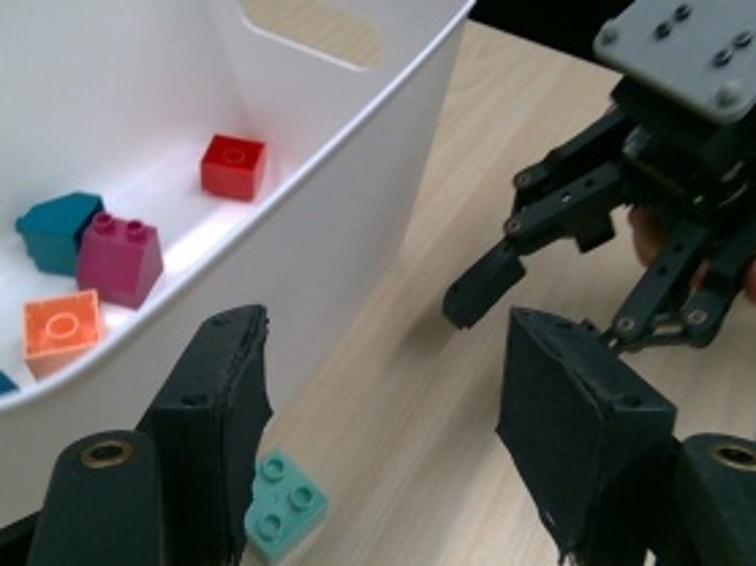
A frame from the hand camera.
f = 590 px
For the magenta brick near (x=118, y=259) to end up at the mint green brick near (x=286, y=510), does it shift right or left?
right
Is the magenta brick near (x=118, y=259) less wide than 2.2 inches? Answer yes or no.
Yes.
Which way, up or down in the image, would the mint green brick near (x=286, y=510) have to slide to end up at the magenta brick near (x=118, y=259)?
up
